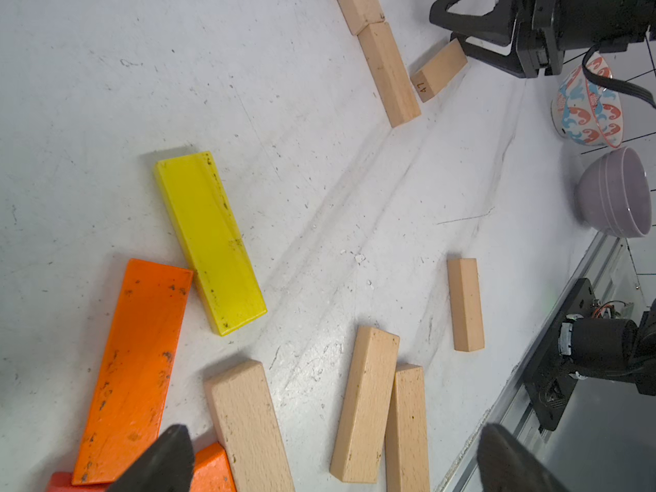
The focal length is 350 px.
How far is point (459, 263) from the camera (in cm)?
30.3
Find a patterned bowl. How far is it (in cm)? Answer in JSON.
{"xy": [587, 103], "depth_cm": 42.8}
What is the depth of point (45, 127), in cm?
15.8
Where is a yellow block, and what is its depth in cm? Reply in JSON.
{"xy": [212, 242], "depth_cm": 18.1}
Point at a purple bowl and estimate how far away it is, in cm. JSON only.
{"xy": [613, 194], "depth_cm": 43.9}
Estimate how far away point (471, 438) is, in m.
0.305
